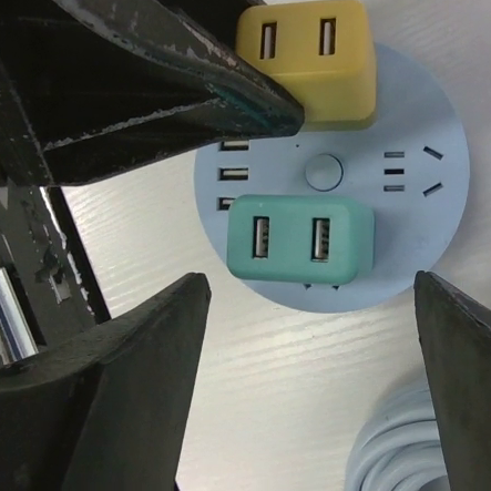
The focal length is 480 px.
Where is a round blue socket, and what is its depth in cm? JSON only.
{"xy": [324, 166], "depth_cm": 18.5}
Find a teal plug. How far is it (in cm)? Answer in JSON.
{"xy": [300, 236], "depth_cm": 13.7}
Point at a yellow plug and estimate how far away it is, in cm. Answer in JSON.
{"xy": [304, 41], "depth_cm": 14.0}
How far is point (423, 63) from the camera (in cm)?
20.3
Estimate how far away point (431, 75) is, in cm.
18.6
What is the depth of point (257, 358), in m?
0.240
